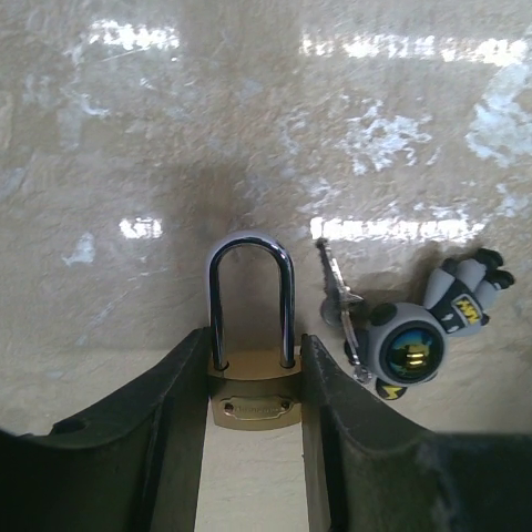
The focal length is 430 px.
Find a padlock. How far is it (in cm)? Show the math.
Pixel: (254, 385)
Opposite edges: (211, 331), (293, 329)
Size in pixels = √((293 − 211)² + (331 − 329)²) = 82 px
Real size ≈ 2.5 cm
Depth = focal length × real size / size in pixels = 430 × 2.5 / 82 = 13.1 cm
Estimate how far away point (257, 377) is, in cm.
13.2
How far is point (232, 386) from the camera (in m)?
0.133
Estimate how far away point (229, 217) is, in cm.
13.1
